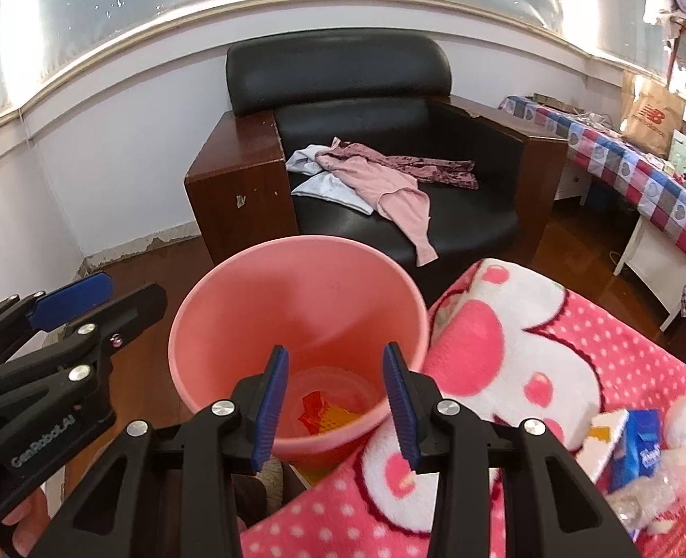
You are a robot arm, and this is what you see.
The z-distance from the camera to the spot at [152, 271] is 114 centimeters.
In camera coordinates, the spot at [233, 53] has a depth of 73 centimeters.
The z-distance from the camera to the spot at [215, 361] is 28 centimeters.
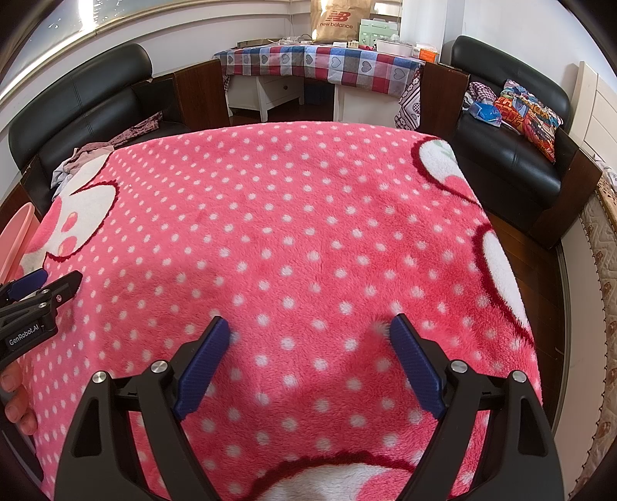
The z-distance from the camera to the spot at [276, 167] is 19 centimeters.
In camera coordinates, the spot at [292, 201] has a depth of 17 centimeters.
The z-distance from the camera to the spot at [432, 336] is 11 centimeters.
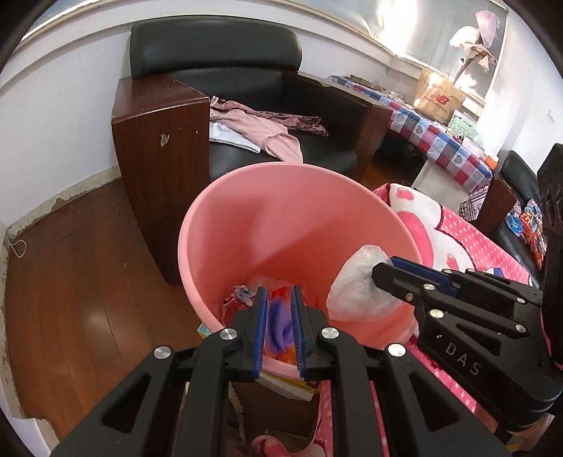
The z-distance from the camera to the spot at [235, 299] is 30 centimeters.
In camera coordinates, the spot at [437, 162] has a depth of 98 centimeters.
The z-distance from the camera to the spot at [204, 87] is 64 centimeters.
